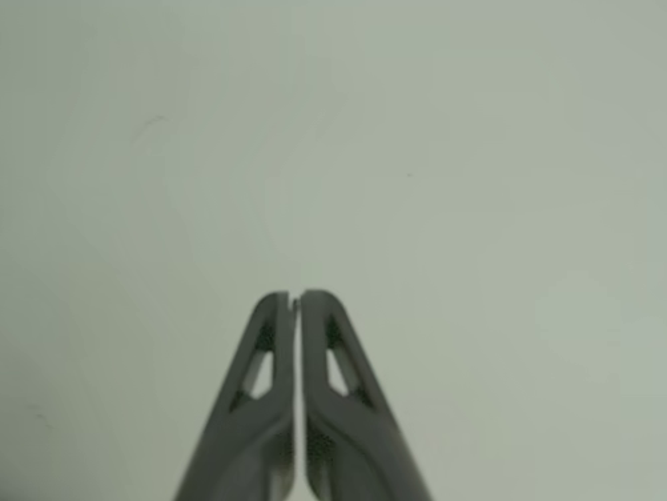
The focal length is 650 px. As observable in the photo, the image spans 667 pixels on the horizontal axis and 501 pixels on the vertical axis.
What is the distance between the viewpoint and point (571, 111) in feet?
2.035

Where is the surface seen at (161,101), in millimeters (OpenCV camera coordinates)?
(-159, -138, 601)

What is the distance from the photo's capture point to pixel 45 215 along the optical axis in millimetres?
651

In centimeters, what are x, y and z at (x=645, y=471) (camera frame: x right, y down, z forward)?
(38.3, 27.2, 83.3)

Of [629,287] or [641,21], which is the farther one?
[629,287]

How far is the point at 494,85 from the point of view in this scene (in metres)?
0.607

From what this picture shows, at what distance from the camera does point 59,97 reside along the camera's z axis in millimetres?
595

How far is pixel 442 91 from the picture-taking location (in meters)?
0.608

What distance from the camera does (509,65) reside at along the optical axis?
23.60 inches

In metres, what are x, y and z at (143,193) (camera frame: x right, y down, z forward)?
(-0.189, -0.057, 0.643)

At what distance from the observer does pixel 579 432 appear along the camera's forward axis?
0.804m

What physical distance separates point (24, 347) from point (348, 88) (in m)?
0.465

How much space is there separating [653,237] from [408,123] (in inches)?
10.98

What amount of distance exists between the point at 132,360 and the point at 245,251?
0.198 m

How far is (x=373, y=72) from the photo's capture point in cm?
59.7

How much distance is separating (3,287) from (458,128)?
1.652 ft

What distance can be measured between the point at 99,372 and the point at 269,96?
0.383 metres

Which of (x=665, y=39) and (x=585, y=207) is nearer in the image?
(x=665, y=39)

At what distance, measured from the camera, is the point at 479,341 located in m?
0.740

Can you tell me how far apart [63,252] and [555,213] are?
504mm

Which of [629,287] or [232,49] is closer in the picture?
[232,49]
